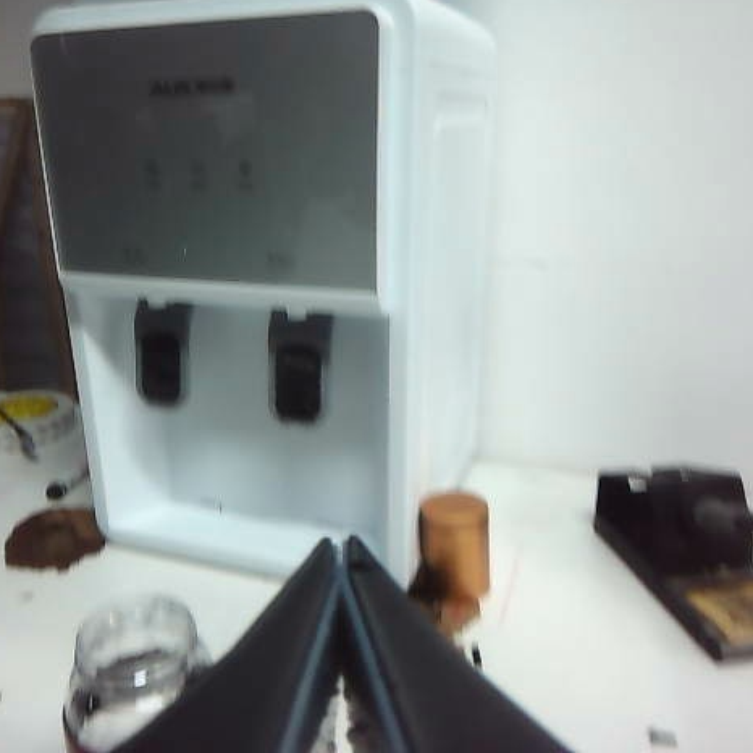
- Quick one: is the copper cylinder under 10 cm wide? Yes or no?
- Yes
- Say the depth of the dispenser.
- From where the picture was taken, the dispenser is about 43.2 cm away.
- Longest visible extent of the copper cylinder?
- From one end to the other, the copper cylinder is roughly 7.1 cm.
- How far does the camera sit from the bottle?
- From where the picture was taken, the bottle is about 27.6 cm away.
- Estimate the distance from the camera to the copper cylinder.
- Along the camera's viewing axis, the copper cylinder is 49.1 cm out.
